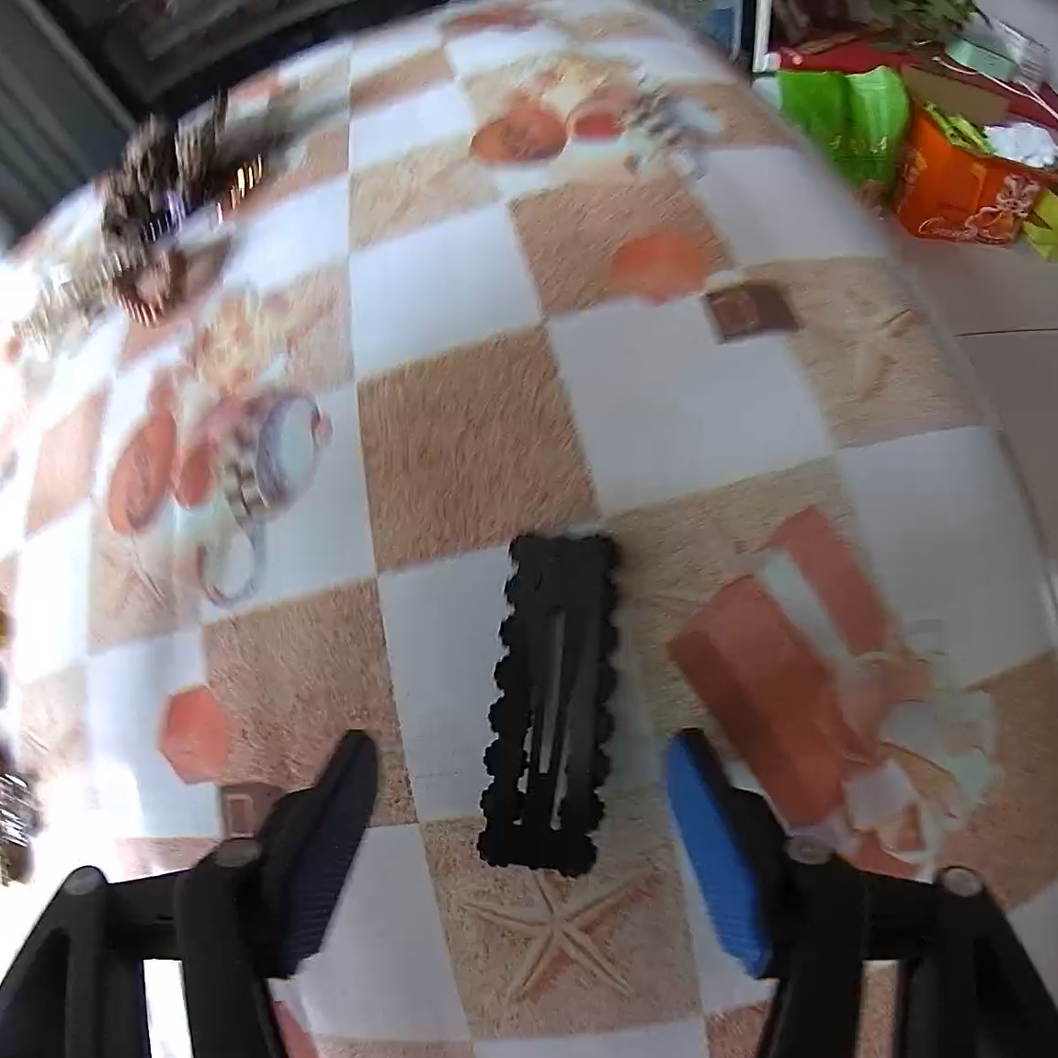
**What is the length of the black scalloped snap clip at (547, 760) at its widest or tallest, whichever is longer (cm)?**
7.9 centimeters.

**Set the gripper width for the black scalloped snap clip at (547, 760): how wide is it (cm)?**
It measures about 2.5 centimeters.

